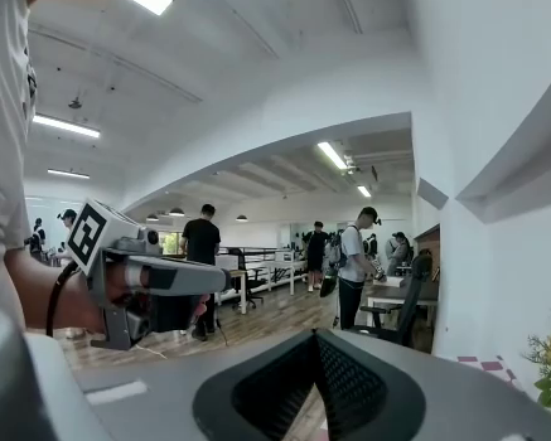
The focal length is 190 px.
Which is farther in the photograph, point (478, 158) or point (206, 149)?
point (206, 149)

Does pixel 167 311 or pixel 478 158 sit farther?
pixel 478 158

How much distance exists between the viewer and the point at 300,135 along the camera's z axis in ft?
5.24

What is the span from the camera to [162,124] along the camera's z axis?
3696 millimetres

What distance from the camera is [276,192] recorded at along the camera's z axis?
5.32 metres

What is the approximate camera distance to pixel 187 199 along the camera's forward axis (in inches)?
240.49

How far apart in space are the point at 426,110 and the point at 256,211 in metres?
5.00

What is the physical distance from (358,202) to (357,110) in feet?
12.20

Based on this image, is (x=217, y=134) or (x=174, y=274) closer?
(x=174, y=274)

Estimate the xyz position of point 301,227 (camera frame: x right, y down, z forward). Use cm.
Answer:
(67.9, 17.7, 493.2)

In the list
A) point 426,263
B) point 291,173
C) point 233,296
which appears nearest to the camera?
point 426,263

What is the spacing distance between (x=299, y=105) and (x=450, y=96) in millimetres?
1278

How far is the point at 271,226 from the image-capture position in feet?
17.48

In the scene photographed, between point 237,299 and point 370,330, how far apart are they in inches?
120.91

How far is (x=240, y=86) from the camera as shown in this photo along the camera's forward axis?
7.417 feet

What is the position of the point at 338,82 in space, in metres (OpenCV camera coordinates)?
(0.482, -1.210, 1.413)

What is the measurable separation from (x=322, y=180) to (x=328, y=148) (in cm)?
178.4

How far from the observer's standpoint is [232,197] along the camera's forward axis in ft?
18.82

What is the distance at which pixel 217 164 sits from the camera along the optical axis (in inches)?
91.32

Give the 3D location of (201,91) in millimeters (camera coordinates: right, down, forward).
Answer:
(-1214, -1979, 2707)

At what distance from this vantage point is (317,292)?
14.909 feet

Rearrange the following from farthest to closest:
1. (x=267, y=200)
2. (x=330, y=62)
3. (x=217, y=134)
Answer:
(x=267, y=200) > (x=217, y=134) > (x=330, y=62)

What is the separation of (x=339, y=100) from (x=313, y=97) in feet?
0.89
